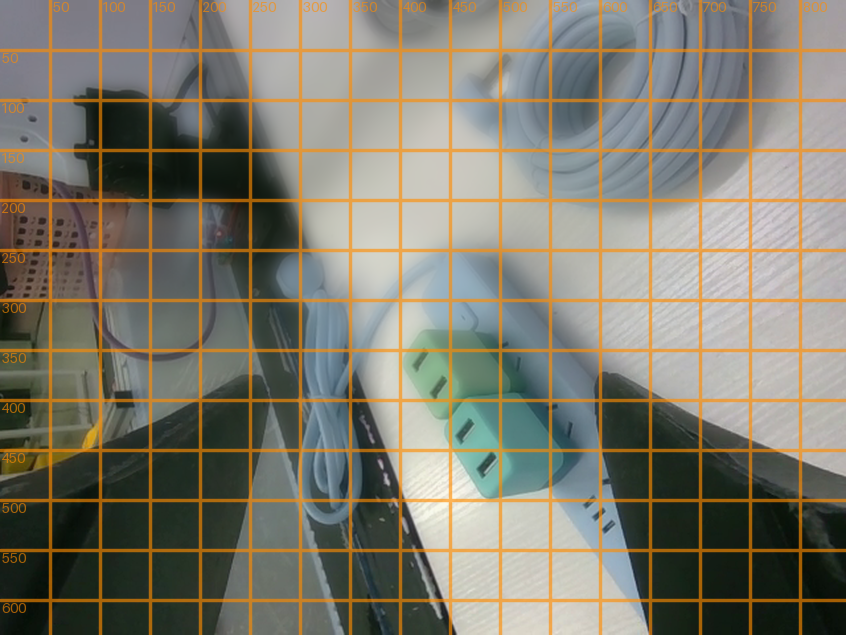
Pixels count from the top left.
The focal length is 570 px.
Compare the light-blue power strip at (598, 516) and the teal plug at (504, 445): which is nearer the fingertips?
The teal plug.

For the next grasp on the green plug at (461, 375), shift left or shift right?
Right.

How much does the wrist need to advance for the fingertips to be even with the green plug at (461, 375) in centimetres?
6.0 cm.

